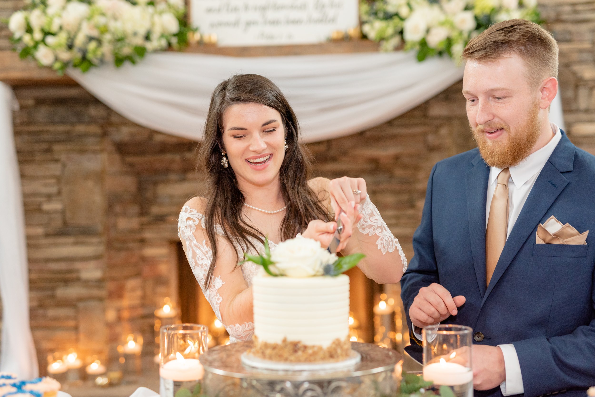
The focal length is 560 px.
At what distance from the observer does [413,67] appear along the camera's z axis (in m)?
3.80

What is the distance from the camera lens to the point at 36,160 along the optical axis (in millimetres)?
4363

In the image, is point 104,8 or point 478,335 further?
point 104,8

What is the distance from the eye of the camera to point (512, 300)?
181 cm

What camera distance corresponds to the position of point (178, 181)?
474cm

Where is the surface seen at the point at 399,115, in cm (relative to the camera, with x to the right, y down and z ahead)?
(79, -64, 430)

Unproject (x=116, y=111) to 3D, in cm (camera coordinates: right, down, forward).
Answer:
(-139, -67, 426)

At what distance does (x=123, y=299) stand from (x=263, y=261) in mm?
3574

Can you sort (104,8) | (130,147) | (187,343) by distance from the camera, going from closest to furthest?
(187,343) < (104,8) < (130,147)

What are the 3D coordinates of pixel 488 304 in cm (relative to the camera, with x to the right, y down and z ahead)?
(64, 35, 185)

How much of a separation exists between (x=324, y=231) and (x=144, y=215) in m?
3.55

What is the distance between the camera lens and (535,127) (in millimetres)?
1850

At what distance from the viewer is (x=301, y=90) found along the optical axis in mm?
3873

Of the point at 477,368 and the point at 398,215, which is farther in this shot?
the point at 398,215

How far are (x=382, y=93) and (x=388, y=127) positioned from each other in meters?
0.50

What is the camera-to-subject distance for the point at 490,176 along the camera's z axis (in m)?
2.00

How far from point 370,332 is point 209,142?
124 inches

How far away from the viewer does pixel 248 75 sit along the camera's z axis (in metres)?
2.20

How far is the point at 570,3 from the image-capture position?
3801 mm

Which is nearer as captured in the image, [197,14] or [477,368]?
[477,368]

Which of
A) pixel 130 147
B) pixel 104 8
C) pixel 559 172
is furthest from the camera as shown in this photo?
pixel 130 147

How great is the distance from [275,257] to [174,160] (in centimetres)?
347

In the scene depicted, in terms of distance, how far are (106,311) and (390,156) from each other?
255 centimetres
